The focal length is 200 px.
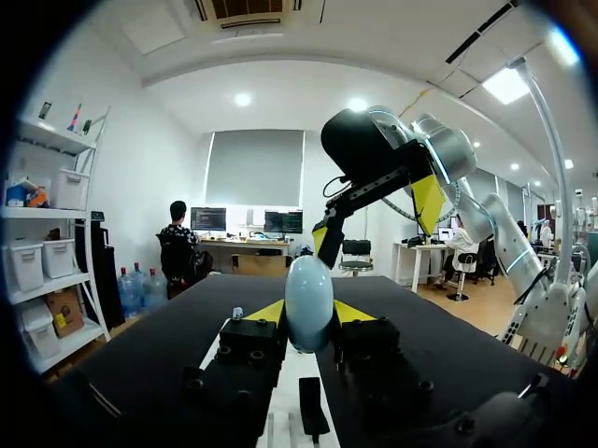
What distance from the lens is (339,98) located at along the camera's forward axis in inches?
76.87

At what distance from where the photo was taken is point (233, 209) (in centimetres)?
281.2

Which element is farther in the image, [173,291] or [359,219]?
[359,219]

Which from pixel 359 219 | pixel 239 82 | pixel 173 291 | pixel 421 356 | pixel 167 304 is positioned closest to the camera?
pixel 421 356

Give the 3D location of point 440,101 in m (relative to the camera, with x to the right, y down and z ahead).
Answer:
(1.535, -1.472, 1.541)

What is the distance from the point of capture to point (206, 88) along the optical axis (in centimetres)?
158.2

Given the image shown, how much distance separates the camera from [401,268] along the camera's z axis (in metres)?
2.719

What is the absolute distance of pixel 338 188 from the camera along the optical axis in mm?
2941

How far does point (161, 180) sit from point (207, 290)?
93.40 inches

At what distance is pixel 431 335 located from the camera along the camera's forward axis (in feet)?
0.893

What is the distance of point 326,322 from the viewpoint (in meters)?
0.088

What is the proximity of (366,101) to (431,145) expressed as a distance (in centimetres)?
219.5

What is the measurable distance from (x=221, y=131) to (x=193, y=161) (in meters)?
0.685

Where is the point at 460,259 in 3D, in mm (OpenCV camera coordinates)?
(1879, 399, 1885)

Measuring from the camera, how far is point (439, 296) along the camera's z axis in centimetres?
217.5

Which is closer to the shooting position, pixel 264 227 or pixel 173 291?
pixel 173 291

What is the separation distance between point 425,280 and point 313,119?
313.4cm

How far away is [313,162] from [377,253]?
172.2 centimetres

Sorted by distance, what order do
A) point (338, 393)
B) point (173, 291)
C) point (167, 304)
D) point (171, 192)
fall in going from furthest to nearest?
1. point (171, 192)
2. point (173, 291)
3. point (167, 304)
4. point (338, 393)

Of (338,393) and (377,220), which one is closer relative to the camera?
(338,393)

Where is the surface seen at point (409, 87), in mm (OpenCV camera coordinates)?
(1073, -1491, 1483)

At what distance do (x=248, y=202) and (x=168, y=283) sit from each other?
1636 millimetres

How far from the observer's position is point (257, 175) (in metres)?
2.849
